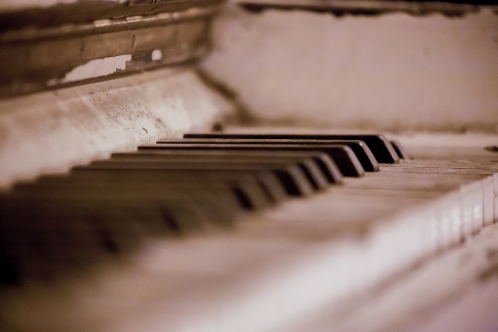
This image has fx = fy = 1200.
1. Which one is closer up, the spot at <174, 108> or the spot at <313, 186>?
spot at <313, 186>
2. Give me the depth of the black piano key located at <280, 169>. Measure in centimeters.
47.1
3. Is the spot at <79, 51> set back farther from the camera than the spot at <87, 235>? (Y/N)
Y
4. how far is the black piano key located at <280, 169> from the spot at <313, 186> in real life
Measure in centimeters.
1.8
